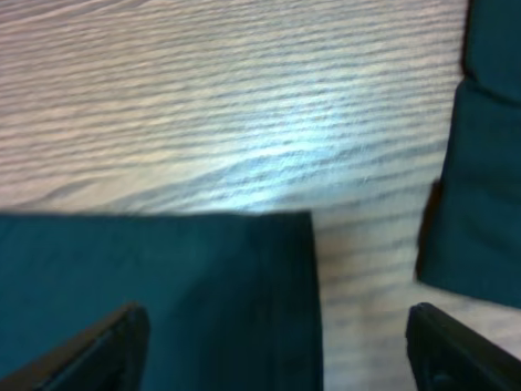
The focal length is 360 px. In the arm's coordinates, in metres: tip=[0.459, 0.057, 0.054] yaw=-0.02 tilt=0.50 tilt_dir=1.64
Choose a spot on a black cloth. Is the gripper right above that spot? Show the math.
Black cloth: at (32, 274)
Where the gripper would land: (283, 279)
Gap right in the picture ≈ -0.116 m
Gap up in the picture ≈ 0.000 m
Picture right, in the arm's axes = (cos(yaw), sin(yaw)) = (cos(-0.02), sin(-0.02)) = (1.000, -0.020)
Picture up, in the arm's axes = (-sin(yaw), cos(yaw)) = (0.020, 1.000)
Move = gap right · picture right + gap up · picture up = -0.116 · (1.000, -0.020) + 0.000 · (0.020, 1.000) = (-0.116, 0.002) m
Goal = tip + move = (0.459, 0.057) + (-0.116, 0.002) = (0.343, 0.059) m
Distance to move = √((-0.116)² + 0.002²) = 0.116 m
Lined up (within 0.02 m)? 0.116 ≥ 0.02, so no
